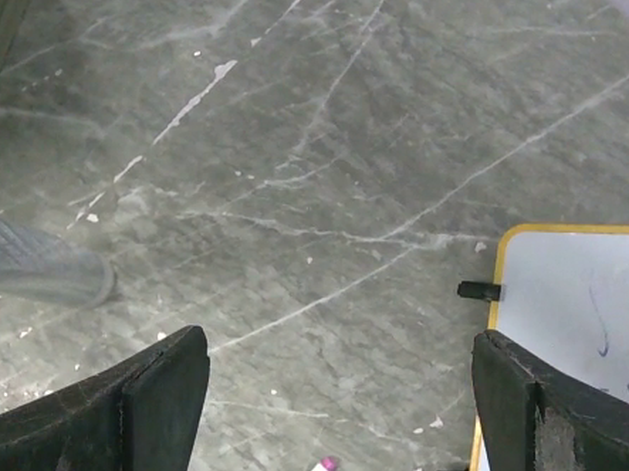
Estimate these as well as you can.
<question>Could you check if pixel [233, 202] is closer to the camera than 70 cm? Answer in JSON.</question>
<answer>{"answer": true}</answer>
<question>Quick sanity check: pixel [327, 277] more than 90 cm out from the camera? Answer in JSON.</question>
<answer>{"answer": false}</answer>
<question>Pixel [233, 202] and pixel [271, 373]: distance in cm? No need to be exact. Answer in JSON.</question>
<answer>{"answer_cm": 14}</answer>
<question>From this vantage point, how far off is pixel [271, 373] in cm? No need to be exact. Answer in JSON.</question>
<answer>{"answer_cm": 44}</answer>
